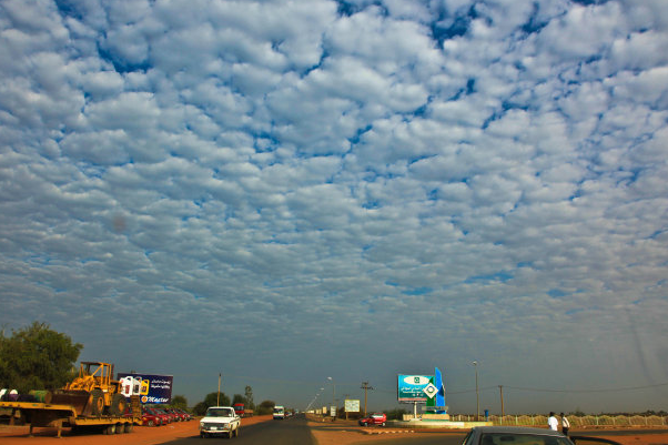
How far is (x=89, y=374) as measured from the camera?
31.1 metres

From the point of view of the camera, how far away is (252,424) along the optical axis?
66293mm

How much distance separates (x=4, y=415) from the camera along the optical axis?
1480 inches

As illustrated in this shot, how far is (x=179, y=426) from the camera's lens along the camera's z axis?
1985 inches

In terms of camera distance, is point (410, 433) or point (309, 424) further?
point (309, 424)

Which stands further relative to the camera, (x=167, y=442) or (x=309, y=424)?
(x=309, y=424)

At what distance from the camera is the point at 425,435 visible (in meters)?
47.7

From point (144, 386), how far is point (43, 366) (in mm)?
20137

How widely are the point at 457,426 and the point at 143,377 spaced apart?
150ft

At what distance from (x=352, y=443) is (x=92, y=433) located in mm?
15804

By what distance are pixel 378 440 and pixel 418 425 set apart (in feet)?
93.0

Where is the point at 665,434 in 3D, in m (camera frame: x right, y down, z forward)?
(31.77, 20.31, 50.26)

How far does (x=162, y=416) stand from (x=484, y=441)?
1963 inches

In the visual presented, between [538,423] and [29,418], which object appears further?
[538,423]

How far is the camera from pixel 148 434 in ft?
112

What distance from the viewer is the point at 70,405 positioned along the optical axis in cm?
2707

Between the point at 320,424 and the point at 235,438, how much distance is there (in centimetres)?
4906

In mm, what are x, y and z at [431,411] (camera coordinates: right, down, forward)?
(12224, 23726, 65982)

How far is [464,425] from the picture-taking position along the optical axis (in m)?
65.8

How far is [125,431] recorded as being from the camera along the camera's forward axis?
34.4m

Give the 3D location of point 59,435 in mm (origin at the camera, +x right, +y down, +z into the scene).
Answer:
(-13830, 10722, 26399)

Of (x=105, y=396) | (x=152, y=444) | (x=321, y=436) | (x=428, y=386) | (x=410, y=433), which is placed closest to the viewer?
(x=152, y=444)

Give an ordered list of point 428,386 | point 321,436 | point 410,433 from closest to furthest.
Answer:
point 321,436
point 410,433
point 428,386
